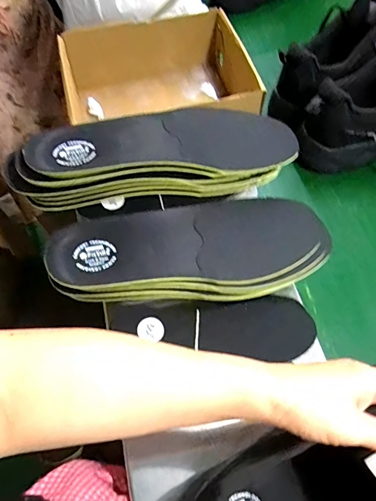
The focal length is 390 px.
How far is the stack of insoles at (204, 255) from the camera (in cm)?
42.0
